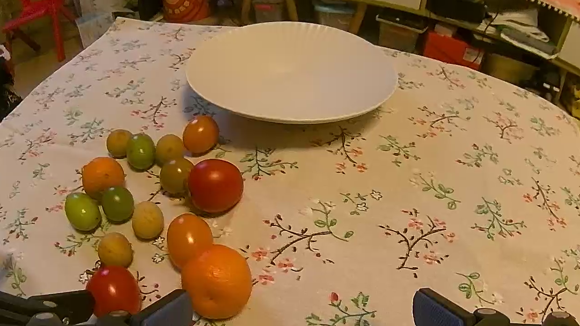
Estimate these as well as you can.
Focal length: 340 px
Going from the larger red tomato at <214, 181> to the white plate at <278, 72>, what are the camera-frame left/right, up/down and forward/back distances? A rough figure will do. -> right: 3 cm, then up: 14 cm, then forward: 13 cm
Is the gripper opening of 7 cm too narrow to fit around the larger red tomato at <214, 181>? -> no
